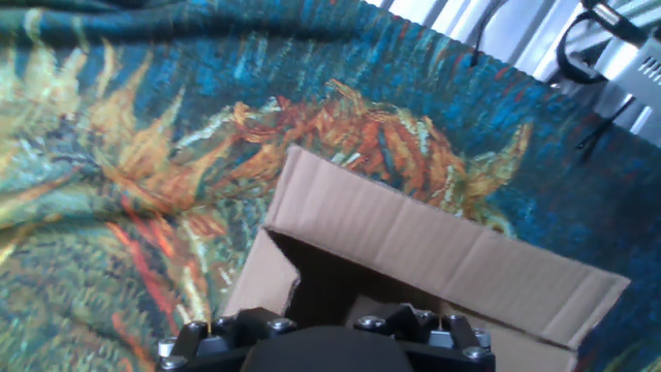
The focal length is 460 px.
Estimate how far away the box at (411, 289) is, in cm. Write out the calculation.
Actual size ≈ 20.0 cm
Edge pixels: (261, 230), (574, 355)
Size in pixels = sqrt((574 - 261)^2 + (355 - 230)^2) = 337 px
Depth = focal length * actual size / size in pixels = 460 * 20.0 / 337 = 27.3 cm
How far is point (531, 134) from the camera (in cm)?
40.8
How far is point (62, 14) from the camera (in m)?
0.385
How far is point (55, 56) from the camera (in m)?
0.413
